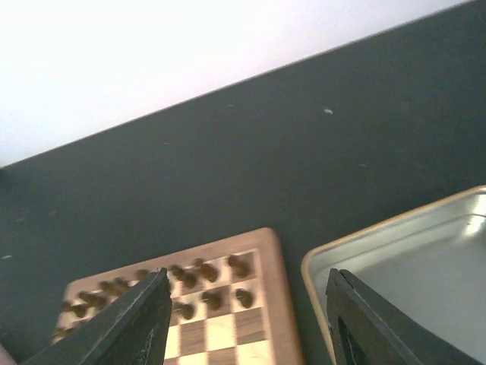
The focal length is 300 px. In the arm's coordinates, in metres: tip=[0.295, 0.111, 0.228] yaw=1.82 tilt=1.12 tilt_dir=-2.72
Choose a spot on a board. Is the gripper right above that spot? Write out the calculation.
Board: pixel (233, 334)
Spot straight below the gripper: (332, 361)
Gap right in the image ≈ -0.086 m
Gap up in the image ≈ 0.024 m
Image right, in the arm's axes = (cos(yaw), sin(yaw)) = (cos(1.82), sin(1.82)) = (-0.247, 0.969)
Image up, in the arm's axes = (-sin(yaw), cos(yaw)) = (-0.969, -0.247)
Move = gap right × image right + gap up × image up = -0.086 × (-0.247, 0.969) + 0.024 × (-0.969, -0.247) = (-0.002, -0.089) m
Target = tip + move = (0.295, 0.111) + (-0.002, -0.089) = (0.293, 0.022) m
Length of the move = √((-0.002)² + (-0.089)²) = 0.089 m
Lined up (within 0.02 m)? 0.089 ≥ 0.02, so no
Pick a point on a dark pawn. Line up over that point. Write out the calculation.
Dark pawn: pixel (245, 296)
Spot straight below the gripper: (332, 361)
Gap right in the image ≈ -0.067 m
Gap up in the image ≈ 0.052 m
Image right, in the arm's axes = (cos(yaw), sin(yaw)) = (cos(1.82), sin(1.82)) = (-0.247, 0.969)
Image up, in the arm's axes = (-sin(yaw), cos(yaw)) = (-0.969, -0.247)
Move = gap right × image right + gap up × image up = -0.067 × (-0.247, 0.969) + 0.052 × (-0.969, -0.247) = (-0.034, -0.078) m
Target = tip + move = (0.295, 0.111) + (-0.034, -0.078) = (0.261, 0.033) m
Length of the move = √((-0.034)² + (-0.078)²) = 0.085 m
Already lined up (within 0.02 m)? 0.085 ≥ 0.02, so no
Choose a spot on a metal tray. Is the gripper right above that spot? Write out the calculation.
Metal tray: pixel (421, 258)
Spot straight below the gripper: (332, 361)
Gap right in the image ≈ 0.097 m
Gap up in the image ≈ 0.082 m
Image right, in the arm's axes = (cos(yaw), sin(yaw)) = (cos(1.82), sin(1.82)) = (-0.247, 0.969)
Image up, in the arm's axes = (-sin(yaw), cos(yaw)) = (-0.969, -0.247)
Move = gap right × image right + gap up × image up = 0.097 × (-0.247, 0.969) + 0.082 × (-0.969, -0.247) = (-0.103, 0.074) m
Target = tip + move = (0.295, 0.111) + (-0.103, 0.074) = (0.192, 0.185) m
Length of the move = √((-0.103)² + 0.074²) = 0.127 m
Lined up (within 0.02 m)? 0.127 ≥ 0.02, so no
